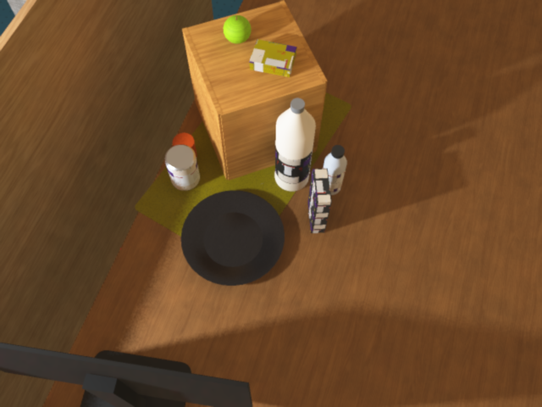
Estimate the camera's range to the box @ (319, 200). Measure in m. ~1.3 m
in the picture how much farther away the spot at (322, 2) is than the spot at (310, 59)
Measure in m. ~0.5 m
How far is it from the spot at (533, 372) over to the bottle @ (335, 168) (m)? ~0.6 m
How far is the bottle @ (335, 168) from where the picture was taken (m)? ~1.3 m
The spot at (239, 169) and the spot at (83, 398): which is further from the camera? The spot at (239, 169)
